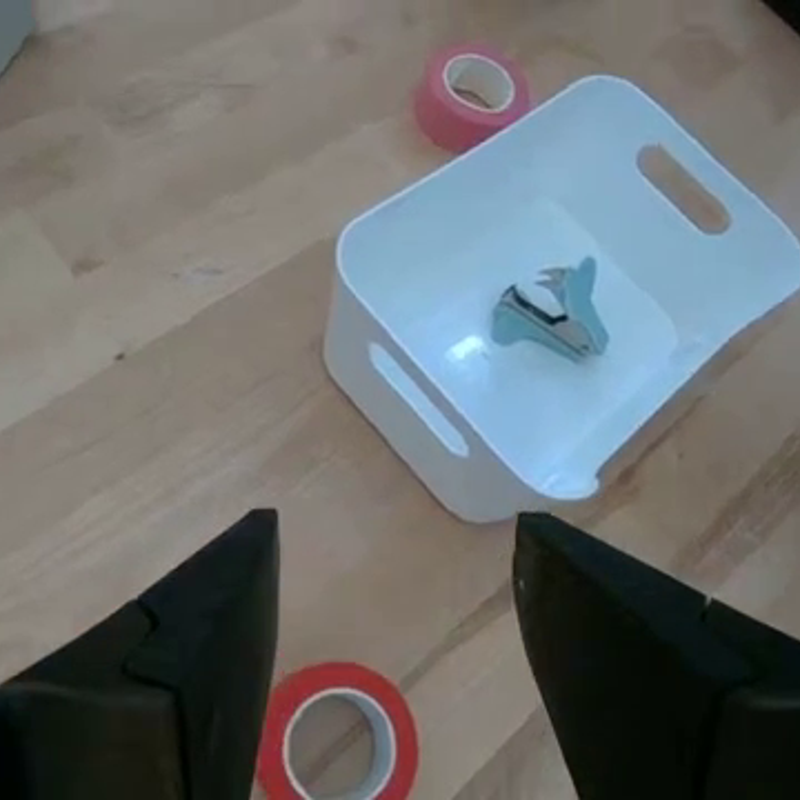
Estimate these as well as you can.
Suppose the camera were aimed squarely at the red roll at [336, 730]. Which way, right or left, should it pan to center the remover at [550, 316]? right
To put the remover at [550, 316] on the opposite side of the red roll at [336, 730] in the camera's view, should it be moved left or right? left
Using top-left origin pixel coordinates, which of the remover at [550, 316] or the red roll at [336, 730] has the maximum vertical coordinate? the red roll
